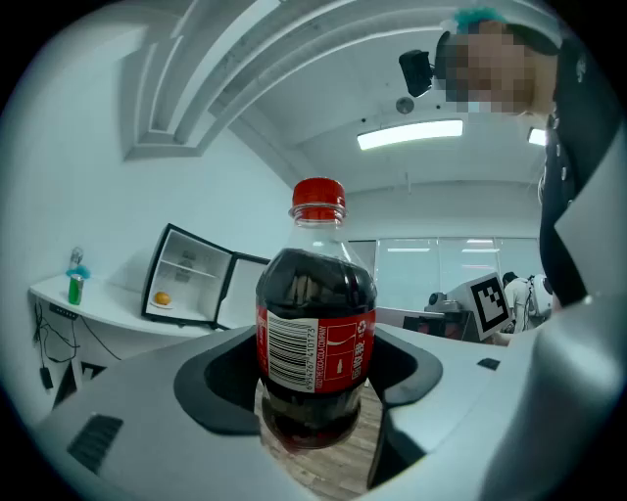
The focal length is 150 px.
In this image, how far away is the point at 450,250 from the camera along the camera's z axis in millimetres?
1948

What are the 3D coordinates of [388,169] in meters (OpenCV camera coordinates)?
(1.302, -1.412, 2.207)

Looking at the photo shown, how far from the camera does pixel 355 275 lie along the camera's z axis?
2.88 inches

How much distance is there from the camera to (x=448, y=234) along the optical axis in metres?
1.97

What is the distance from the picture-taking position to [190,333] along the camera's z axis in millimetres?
555

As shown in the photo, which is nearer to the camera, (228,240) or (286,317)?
(286,317)

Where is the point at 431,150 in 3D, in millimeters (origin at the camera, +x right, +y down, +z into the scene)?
(1779, -1523, 1606)

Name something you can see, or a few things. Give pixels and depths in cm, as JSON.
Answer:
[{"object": "cola bottle", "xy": [315, 322], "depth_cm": 6.3}]

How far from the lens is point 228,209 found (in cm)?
126.8

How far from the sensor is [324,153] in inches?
86.73

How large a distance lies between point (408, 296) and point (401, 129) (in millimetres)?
2350

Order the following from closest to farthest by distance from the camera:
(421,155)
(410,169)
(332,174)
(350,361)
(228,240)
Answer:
(350,361)
(228,240)
(421,155)
(410,169)
(332,174)

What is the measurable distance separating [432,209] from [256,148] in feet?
9.70

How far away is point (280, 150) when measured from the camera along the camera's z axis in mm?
1909

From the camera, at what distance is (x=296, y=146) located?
7.036 ft

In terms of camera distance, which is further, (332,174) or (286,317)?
(332,174)

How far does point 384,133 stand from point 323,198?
1877 millimetres

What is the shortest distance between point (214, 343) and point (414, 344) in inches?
4.24
